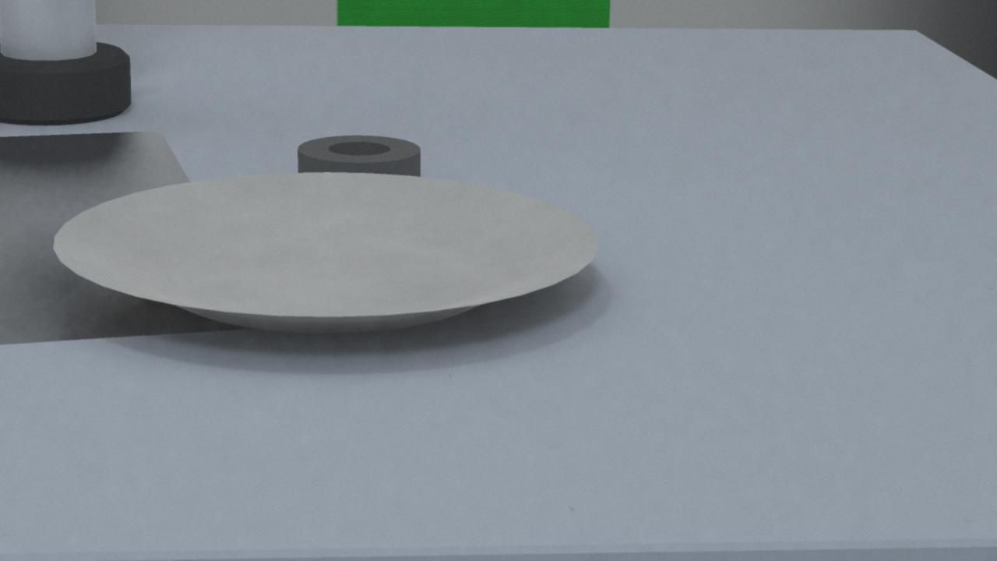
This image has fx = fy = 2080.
pixel <428, 481> z-depth ... 690 millimeters
camera depth of the plate at <325, 248> ... 944 millimeters
pixel <160, 294> depth from viewpoint ... 849 millimeters
